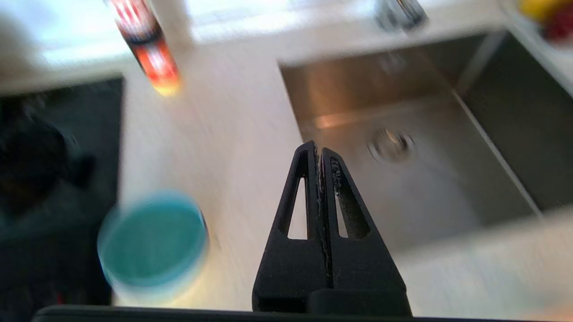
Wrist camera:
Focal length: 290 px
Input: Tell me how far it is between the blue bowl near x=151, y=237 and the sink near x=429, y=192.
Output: roughly 560 mm
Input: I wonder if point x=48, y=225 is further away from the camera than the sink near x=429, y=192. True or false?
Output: false
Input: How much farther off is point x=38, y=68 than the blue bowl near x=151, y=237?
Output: roughly 188 mm
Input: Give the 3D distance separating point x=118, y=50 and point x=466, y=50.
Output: roughly 747 mm
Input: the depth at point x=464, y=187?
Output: roughly 648 mm
